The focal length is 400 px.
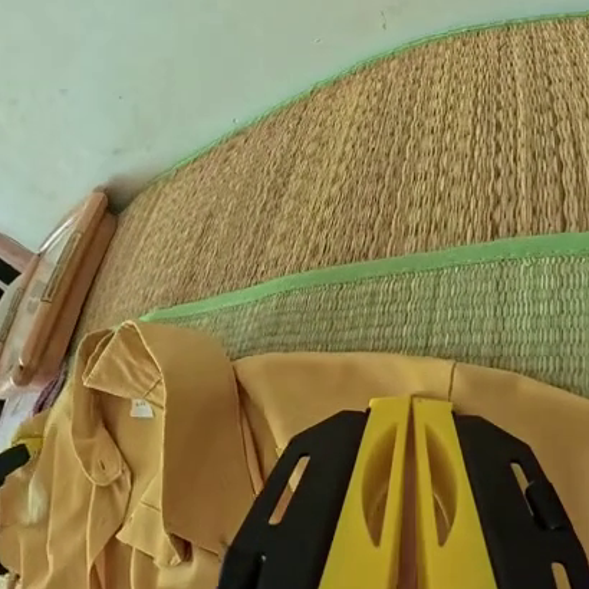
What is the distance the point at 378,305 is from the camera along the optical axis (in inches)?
9.64

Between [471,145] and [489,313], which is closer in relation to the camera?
[489,313]

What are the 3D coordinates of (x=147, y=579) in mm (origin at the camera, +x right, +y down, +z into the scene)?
(-111, 176, 221)

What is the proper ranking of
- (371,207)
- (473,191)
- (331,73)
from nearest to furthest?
(473,191), (371,207), (331,73)

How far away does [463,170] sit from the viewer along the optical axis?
262 mm

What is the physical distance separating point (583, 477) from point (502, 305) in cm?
9.8

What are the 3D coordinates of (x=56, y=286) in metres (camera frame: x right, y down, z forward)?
(-0.371, -0.033, 0.603)

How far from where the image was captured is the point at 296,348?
269mm

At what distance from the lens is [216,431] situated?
231 millimetres

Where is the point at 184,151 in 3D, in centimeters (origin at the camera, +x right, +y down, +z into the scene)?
(-17.4, -22.3, 62.9)

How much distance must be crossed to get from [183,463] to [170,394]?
39 millimetres

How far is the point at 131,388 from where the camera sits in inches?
12.28

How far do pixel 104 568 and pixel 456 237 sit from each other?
1.263 feet

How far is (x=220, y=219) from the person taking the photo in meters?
0.446

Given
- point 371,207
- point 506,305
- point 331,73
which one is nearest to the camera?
point 506,305

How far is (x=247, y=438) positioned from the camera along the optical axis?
0.783 ft

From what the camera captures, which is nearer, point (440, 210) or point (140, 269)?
point (440, 210)

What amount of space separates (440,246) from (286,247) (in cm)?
13.6

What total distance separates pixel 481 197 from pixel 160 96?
1.598 feet

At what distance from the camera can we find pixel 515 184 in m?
0.229

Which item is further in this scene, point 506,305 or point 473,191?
point 473,191

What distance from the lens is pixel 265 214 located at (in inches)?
15.32

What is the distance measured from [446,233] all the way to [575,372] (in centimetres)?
12.1
